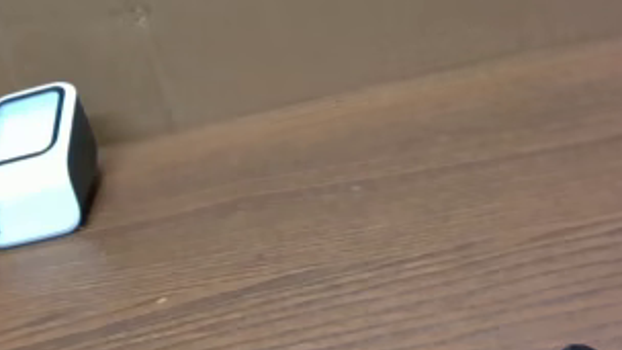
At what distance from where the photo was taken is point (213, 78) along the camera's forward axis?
632 mm

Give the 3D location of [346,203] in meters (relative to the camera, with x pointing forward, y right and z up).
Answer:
(0.480, 0.024, -0.020)

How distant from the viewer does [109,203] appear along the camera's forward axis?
558 millimetres

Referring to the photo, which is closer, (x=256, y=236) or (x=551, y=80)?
(x=256, y=236)

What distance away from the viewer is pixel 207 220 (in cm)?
50.0

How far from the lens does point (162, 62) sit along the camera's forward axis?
2.046 ft

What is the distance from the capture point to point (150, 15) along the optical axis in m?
0.600

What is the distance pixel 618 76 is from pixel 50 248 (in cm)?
47.1

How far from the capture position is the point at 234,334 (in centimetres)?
38.6

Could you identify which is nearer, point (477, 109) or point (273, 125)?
point (477, 109)

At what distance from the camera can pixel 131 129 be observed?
660 mm

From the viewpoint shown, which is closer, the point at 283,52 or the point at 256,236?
the point at 256,236

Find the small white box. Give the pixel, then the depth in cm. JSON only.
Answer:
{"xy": [27, 166], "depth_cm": 50.3}

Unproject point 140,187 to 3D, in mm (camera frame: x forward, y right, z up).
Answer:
(568, -150, -11)

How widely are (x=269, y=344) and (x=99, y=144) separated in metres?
0.373

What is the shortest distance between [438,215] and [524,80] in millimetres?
199

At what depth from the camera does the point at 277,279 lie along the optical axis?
1.385ft

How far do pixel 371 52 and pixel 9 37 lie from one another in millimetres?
349
